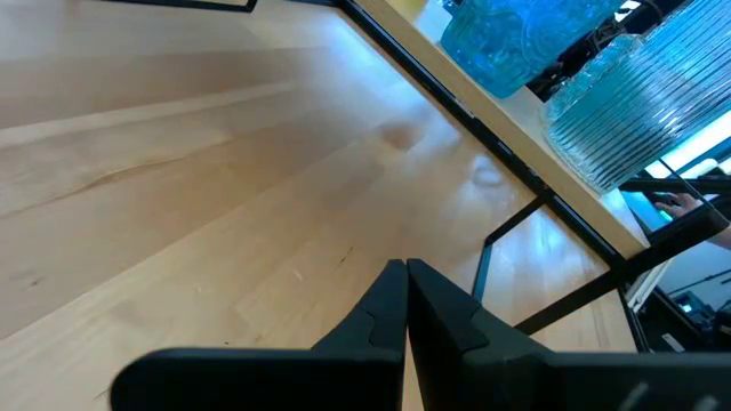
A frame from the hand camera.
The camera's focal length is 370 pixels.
Please tell me the depth of the surface at (x=456, y=203) as seen from the camera. Give it in millimetres. Leave out the unit. 445
What's the depth to the surface at (x=687, y=119), in millimetres? Leave out the unit. 186
Say which is nearer to the lens: the surface at (x=210, y=324) or the surface at (x=268, y=249). surface at (x=210, y=324)
Looking at this photo, what's the depth of the surface at (x=1, y=122), in millimetres? Leave out the unit. 182
The surface at (x=286, y=327) is less than 300 millimeters from camera, true? (yes/no) Yes
